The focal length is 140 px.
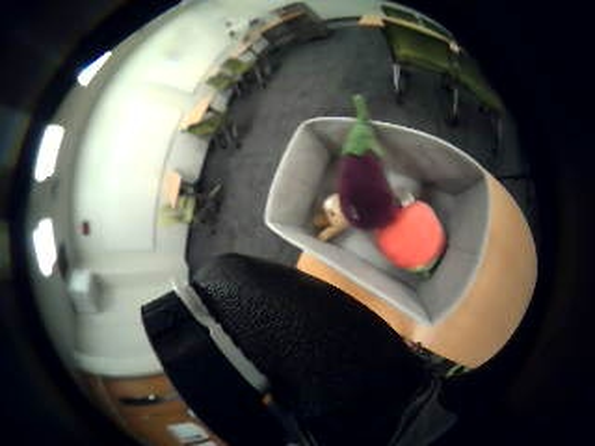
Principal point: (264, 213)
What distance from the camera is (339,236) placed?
30.7cm

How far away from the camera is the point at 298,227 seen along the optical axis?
34.6cm
